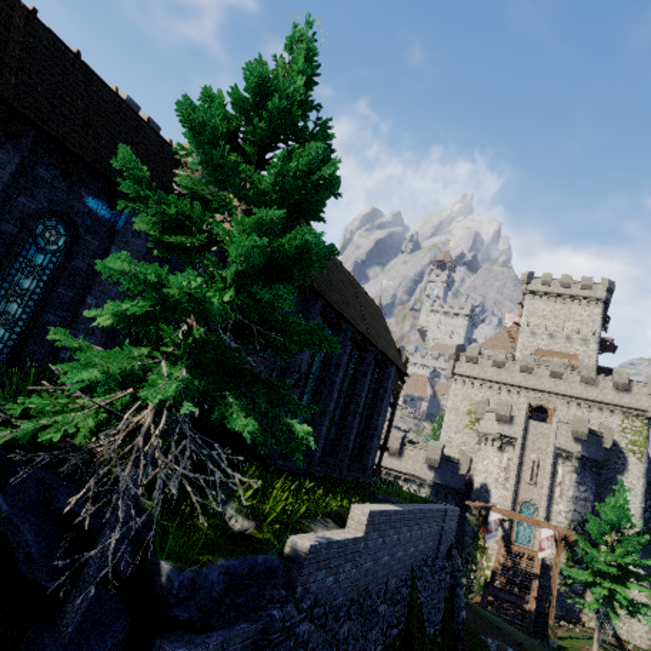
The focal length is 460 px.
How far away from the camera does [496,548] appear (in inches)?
1681

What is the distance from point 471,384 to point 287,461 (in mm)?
39508

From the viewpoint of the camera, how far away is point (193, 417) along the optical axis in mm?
12429

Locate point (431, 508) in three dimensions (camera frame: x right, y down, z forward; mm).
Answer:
(4198, 7102, 18013)

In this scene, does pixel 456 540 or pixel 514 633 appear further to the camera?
pixel 456 540

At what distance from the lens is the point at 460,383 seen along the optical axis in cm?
5230

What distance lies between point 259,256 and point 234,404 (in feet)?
5.80

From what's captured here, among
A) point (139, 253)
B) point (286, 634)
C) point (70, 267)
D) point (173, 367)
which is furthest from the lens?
point (139, 253)

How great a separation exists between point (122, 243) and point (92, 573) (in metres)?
9.11

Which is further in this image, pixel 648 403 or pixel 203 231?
pixel 648 403

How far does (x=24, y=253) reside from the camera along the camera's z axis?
1110 centimetres

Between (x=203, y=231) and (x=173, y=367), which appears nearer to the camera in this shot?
(x=173, y=367)

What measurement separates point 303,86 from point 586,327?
6159 cm

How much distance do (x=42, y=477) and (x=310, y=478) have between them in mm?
11524

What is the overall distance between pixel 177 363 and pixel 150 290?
3.29 feet

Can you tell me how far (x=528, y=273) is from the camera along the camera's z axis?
62932 mm

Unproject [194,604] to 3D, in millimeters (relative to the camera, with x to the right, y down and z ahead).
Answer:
(-1816, 3921, 6861)

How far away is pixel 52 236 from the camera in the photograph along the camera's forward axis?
11.5 m

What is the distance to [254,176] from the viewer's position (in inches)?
259

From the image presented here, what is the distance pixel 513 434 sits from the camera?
4465cm

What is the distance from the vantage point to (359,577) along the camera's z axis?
11.8 meters

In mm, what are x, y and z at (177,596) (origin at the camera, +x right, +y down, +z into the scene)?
(-1967, 3632, 6568)

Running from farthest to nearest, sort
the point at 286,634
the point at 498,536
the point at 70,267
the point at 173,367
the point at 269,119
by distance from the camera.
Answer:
the point at 498,536
the point at 70,267
the point at 286,634
the point at 269,119
the point at 173,367
